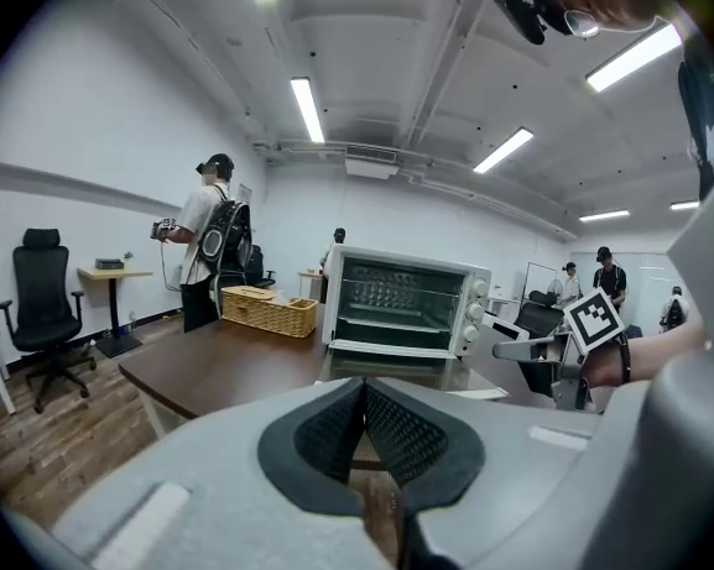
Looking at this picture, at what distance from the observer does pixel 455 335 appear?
45.9cm

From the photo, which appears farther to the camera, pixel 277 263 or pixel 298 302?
pixel 277 263

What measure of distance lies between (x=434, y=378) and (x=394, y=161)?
3.63 metres

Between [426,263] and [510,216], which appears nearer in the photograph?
[426,263]

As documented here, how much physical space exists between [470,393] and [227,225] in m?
1.20

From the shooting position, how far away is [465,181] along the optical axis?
3.56m

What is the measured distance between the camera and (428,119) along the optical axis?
230.9 cm

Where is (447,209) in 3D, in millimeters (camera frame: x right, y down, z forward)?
(2038, -1724, 3841)

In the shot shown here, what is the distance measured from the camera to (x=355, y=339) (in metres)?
0.49

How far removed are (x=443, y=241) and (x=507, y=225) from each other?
1920mm

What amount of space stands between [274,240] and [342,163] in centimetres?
228.3

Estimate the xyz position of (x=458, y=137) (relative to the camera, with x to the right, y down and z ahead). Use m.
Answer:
(1.878, -2.775, 2.722)

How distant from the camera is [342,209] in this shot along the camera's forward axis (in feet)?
12.69

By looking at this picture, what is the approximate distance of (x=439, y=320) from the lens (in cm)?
54.2

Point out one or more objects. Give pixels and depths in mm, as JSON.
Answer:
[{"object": "oven", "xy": [406, 302], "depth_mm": 704}]

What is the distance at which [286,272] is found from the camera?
4018mm

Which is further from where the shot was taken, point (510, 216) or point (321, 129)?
point (510, 216)

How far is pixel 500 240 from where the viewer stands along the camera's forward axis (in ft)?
12.67
